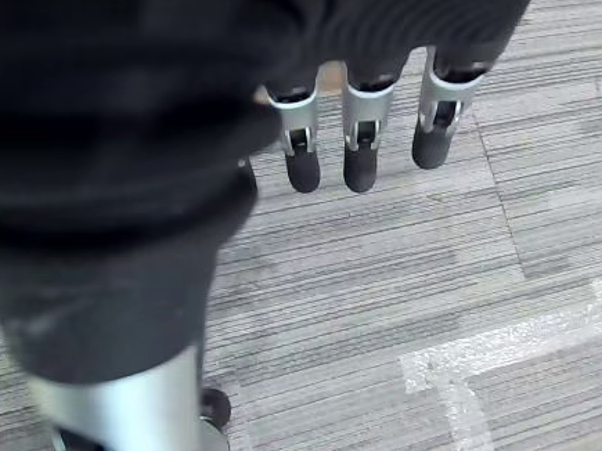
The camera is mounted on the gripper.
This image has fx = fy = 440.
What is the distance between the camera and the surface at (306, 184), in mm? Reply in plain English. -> That's 232 mm.
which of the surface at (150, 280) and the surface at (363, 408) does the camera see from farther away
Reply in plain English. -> Looks like the surface at (363, 408).
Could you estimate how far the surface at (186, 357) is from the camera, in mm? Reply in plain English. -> 77 mm or so.
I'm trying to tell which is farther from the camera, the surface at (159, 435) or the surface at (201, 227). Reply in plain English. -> Farther: the surface at (159, 435)
